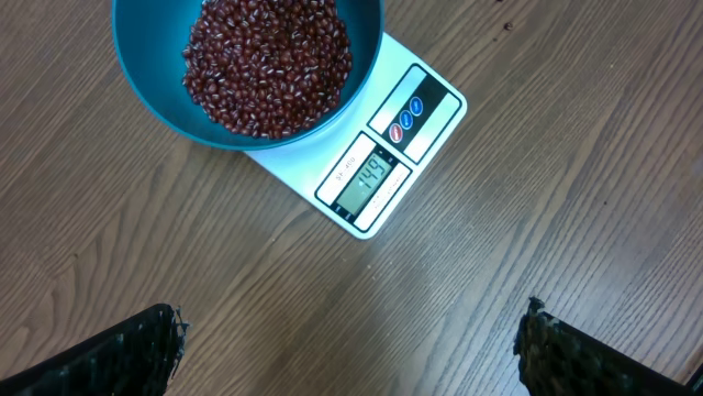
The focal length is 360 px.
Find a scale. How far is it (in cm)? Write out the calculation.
Location: (353, 168)
Edges: (306, 200), (415, 56)
Span in pixels = √((415 − 306)² + (200 − 56)²) = 181 px
Real span ≈ 15.2 cm
Distance = focal length × real span ÷ span in pixels = 360 × 15.2 ÷ 181 = 30.2 cm
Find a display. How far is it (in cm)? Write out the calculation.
Location: (375, 171)
Edges: (345, 209), (383, 159)
Span in pixels = √((383 − 345)² + (209 − 159)²) = 63 px
Real span ≈ 5.3 cm
Distance = focal length × real span ÷ span in pixels = 360 × 5.3 ÷ 63 = 30.3 cm
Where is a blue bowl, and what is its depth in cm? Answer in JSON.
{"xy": [152, 22], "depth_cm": 24.5}
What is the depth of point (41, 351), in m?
0.310
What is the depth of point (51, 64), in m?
0.319
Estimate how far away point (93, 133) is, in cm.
31.7
